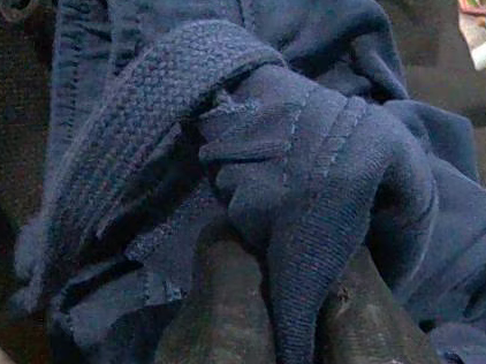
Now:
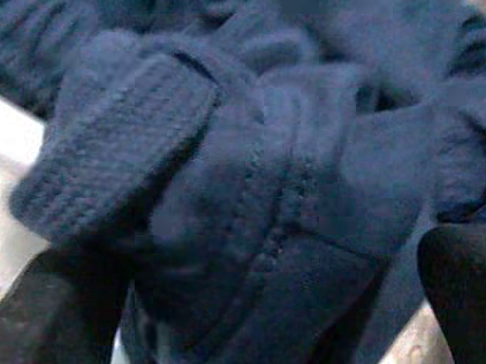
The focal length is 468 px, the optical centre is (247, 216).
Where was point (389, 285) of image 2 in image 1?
on the gripper
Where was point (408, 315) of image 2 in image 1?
on the gripper
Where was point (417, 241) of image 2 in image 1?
on the gripper
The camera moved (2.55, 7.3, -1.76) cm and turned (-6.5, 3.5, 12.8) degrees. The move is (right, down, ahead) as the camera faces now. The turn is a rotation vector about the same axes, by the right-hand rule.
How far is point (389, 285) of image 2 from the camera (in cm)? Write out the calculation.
In image 1: it moves with the camera, so can't triangulate
Depth ≈ 10.1 cm
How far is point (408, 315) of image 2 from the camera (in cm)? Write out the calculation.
In image 1: it moves with the camera, so can't triangulate
Depth ≈ 12.0 cm
